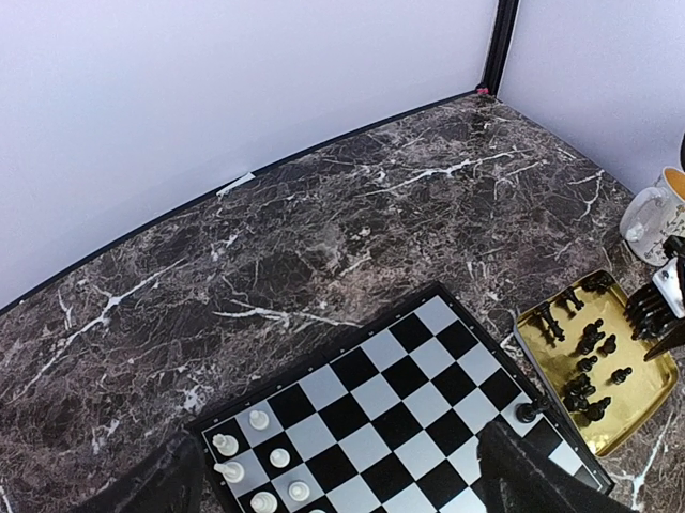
[request] Along the viewing direction, how far away is the surface at column 585, row 68 in centimetres? A rough figure will do.
[reply] Roughly 51 cm
[request] Judging from the image, how far is the surface at column 466, row 106 from the surface at column 306, row 403 in centimetres? A rough figure will do.
[reply] Roughly 59 cm
[request] Could you tell me how far apart the surface at column 351, row 135 and the surface at column 585, row 68 really are in centimetres? A rough figure will do.
[reply] Roughly 47 cm
[request] how far the surface at column 180, row 87 from the surface at column 461, row 394
Answer in centimetres. A rough figure will do.
[reply] Roughly 44 cm
[request] depth from camera for the surface at column 180, row 87
Answer in centimetres. A rough figure will do.
[reply] Roughly 38 cm
[request] Which of the surface at column 461, row 394 and the surface at column 621, row 115 is the camera farther from?
[reply] The surface at column 621, row 115
